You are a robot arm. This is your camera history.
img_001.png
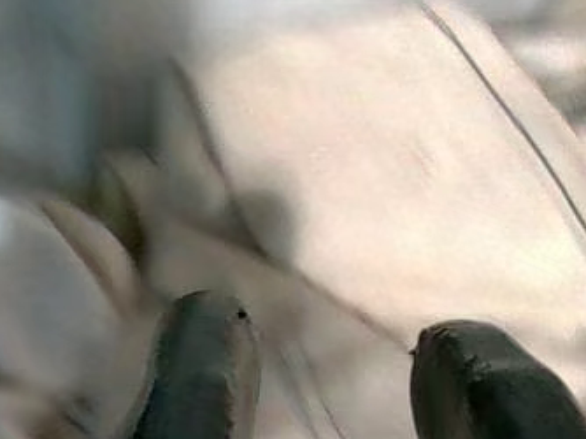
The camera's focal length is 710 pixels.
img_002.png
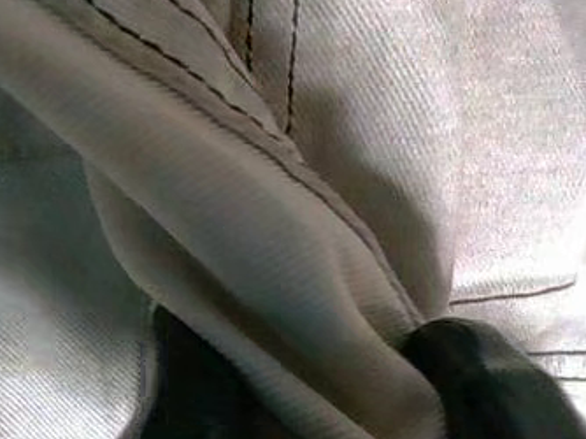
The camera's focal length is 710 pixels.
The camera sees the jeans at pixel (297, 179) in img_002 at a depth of 8 cm.
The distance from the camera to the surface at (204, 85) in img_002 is 8 cm.
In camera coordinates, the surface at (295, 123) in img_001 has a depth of 21 cm.
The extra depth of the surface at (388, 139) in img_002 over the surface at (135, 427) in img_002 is 3 cm.
